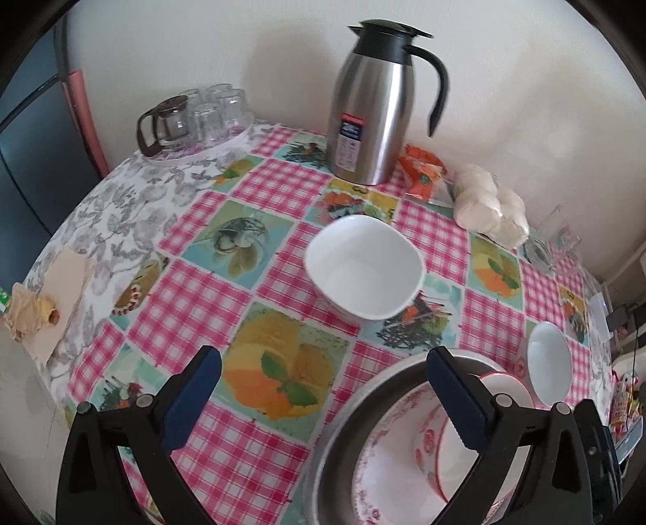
Checking: how far is the spot at pixel (373,444) from my camera right now?
roughly 6.2 inches
Which is the closer of the two, the spot at pixel (464,257) or the spot at pixel (378,482)?
the spot at pixel (378,482)
For this image, determine the depth of the spot at pixel (188,309).
roughly 10.0 inches
I want to know how far the spot at pixel (179,133) is from the camera.
roughly 15.9 inches
7 inches: is the spot at pixel (353,351) farther than that from the camera?
yes
